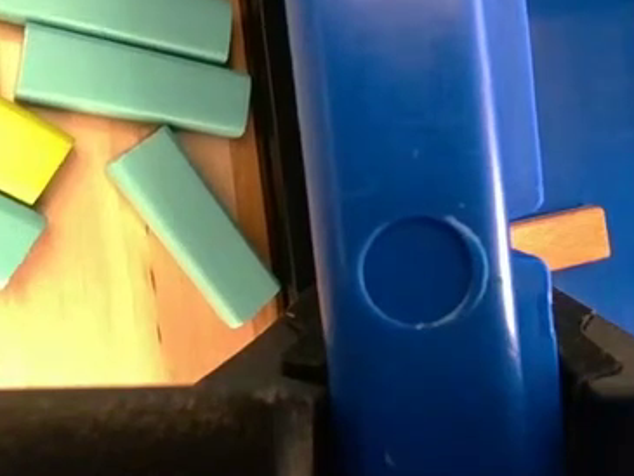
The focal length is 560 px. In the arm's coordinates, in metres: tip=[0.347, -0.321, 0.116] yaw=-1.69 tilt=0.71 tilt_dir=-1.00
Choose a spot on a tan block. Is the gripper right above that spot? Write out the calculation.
Tan block: pixel (561, 237)
Going straight down, the gripper lands at: (239, 244)
Offset right in the image ≈ 0.138 m
Offset up in the image ≈ 0.001 m
Image right, in the arm's axes = (cos(yaw), sin(yaw)) = (cos(-1.69), sin(-1.69)) = (-0.119, -0.993)
Image up, in the arm's axes = (-sin(yaw), cos(yaw)) = (0.993, -0.119)
Move = offset right · image right + offset up · image up = 0.138 · (-0.119, -0.993) + 0.001 · (0.993, -0.119) = (-0.015, -0.137) m
Goal = tip + move = (0.347, -0.321) + (-0.015, -0.137) = (0.332, -0.458) m
Length of the move = √((-0.015)² + (-0.137)²) = 0.138 m
Lined up (within 0.02 m)? 0.138 ≥ 0.02, so no
